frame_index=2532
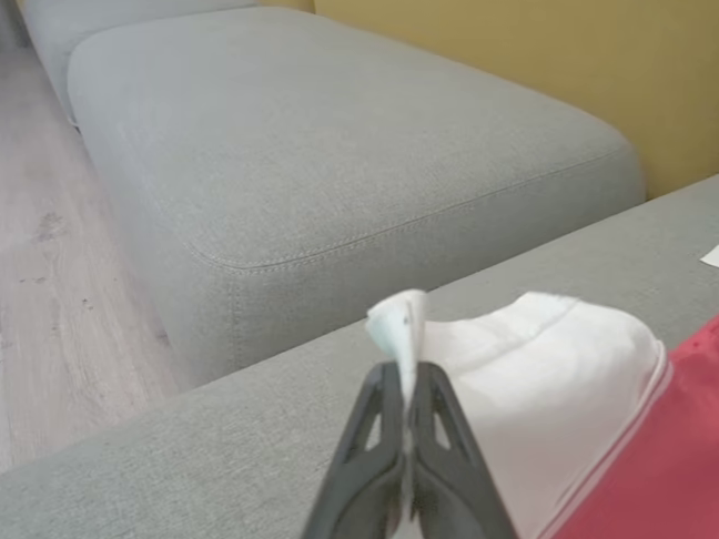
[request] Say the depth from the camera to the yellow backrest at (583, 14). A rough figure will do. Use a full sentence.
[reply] The image puts the yellow backrest at (583, 14) at a depth of 744 millimeters.
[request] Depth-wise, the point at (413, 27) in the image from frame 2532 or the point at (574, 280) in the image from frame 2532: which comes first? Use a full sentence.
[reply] Comparing the point at (413, 27) in the image from frame 2532 with the point at (574, 280) in the image from frame 2532, the nearer to the camera is the point at (574, 280) in the image from frame 2532.
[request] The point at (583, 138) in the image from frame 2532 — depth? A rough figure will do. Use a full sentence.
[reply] The camera sees the point at (583, 138) in the image from frame 2532 at a depth of 634 millimeters.
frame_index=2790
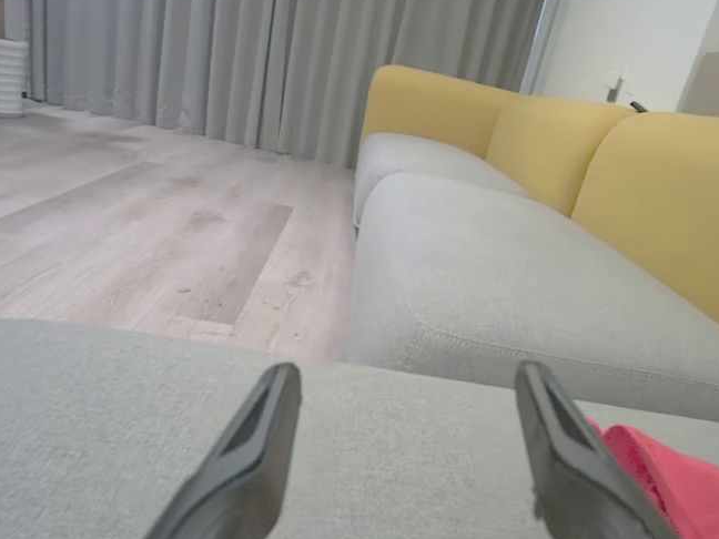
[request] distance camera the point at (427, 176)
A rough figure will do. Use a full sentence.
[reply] The distance between the lens and the point at (427, 176) is 1490 millimeters.
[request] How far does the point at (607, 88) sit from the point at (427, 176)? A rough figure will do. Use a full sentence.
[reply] From the point at (427, 176) to the point at (607, 88) it is 1229 millimeters.
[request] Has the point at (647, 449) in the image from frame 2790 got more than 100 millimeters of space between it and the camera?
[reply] yes
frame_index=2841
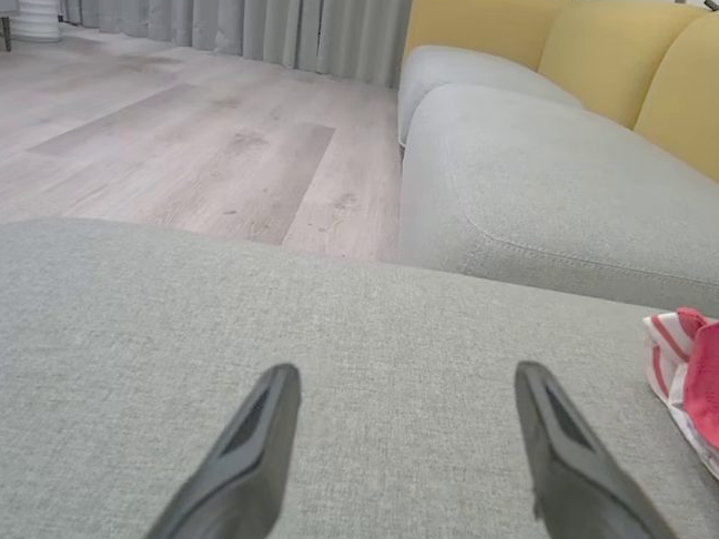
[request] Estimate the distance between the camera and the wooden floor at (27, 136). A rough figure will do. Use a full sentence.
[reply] The depth of the wooden floor at (27, 136) is 1588 millimeters.
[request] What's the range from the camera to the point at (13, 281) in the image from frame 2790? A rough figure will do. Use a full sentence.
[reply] The point at (13, 281) in the image from frame 2790 is at a depth of 1237 millimeters.
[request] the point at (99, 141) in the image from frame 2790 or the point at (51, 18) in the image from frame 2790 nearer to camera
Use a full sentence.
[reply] Out of the point at (99, 141) in the image from frame 2790 and the point at (51, 18) in the image from frame 2790, closest to the camera is the point at (99, 141) in the image from frame 2790.
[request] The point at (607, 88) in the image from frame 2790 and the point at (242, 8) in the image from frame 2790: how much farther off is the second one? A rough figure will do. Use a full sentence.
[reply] Depth-wise, the point at (242, 8) in the image from frame 2790 exceeds the point at (607, 88) in the image from frame 2790 by 1139 millimeters.
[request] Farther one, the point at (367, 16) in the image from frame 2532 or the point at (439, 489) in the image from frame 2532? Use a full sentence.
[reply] For the point at (367, 16) in the image from frame 2532 versus the point at (439, 489) in the image from frame 2532, the deeper object is the point at (367, 16) in the image from frame 2532.
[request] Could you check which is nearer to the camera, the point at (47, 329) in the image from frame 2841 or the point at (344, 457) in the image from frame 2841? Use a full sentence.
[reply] In the depth comparison of the point at (47, 329) in the image from frame 2841 and the point at (344, 457) in the image from frame 2841, the closer one is the point at (344, 457) in the image from frame 2841.
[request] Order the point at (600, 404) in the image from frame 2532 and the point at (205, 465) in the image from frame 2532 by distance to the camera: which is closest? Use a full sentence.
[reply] Of the point at (600, 404) in the image from frame 2532 and the point at (205, 465) in the image from frame 2532, the lower depth value goes to the point at (600, 404) in the image from frame 2532.
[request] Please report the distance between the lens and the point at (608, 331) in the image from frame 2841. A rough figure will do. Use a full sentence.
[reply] The camera is separated from the point at (608, 331) in the image from frame 2841 by 328 millimeters.
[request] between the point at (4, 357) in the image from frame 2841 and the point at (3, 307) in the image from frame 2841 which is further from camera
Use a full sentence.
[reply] As for the point at (4, 357) in the image from frame 2841 and the point at (3, 307) in the image from frame 2841, the farther away is the point at (3, 307) in the image from frame 2841.
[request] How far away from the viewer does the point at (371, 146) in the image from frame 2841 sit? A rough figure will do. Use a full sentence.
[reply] The point at (371, 146) in the image from frame 2841 is at a depth of 2117 millimeters.
